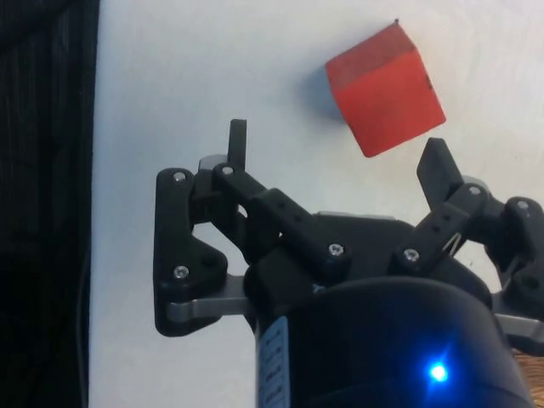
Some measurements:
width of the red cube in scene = 2 inches
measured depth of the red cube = 11 inches
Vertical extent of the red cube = 2 inches
